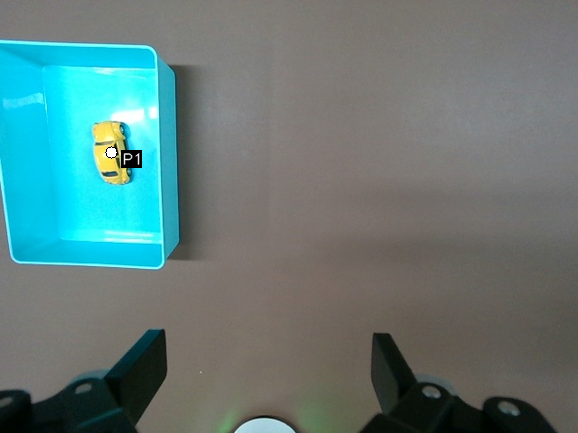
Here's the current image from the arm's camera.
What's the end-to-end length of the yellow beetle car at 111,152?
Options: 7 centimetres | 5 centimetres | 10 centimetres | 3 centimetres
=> 10 centimetres
